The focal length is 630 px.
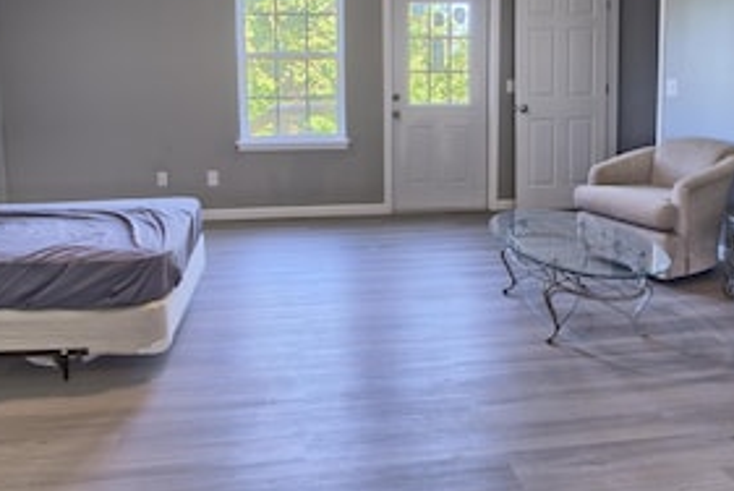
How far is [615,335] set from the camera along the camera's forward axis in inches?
116

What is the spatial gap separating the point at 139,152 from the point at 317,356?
3.11 metres

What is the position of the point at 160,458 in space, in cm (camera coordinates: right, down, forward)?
(-64, 63, 213)

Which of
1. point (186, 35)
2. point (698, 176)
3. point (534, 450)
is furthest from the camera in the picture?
point (186, 35)

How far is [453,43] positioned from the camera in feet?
17.0

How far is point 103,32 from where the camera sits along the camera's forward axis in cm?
484

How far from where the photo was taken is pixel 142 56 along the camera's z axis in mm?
4914

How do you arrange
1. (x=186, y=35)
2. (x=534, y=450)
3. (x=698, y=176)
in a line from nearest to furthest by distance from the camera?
(x=534, y=450)
(x=698, y=176)
(x=186, y=35)

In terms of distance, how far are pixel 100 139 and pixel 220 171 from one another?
0.99 m

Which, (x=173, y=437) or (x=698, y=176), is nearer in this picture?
(x=173, y=437)

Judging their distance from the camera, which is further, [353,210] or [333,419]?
[353,210]

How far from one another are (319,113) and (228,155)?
839 millimetres

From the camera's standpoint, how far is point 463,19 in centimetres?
515

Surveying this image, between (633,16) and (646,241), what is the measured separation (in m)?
3.06

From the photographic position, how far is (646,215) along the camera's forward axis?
11.6ft

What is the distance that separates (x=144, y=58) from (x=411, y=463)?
13.4 ft

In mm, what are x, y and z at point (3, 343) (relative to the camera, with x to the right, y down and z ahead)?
(-1375, 338, 2523)

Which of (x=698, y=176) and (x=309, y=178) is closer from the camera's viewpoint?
(x=698, y=176)

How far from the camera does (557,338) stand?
2909 mm

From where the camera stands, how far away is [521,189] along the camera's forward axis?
215 inches

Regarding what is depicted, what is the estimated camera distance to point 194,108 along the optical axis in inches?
200

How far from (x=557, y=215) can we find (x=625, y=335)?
99 cm

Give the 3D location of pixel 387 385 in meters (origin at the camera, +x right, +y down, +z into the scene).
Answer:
(0.09, 0.50, 2.54)
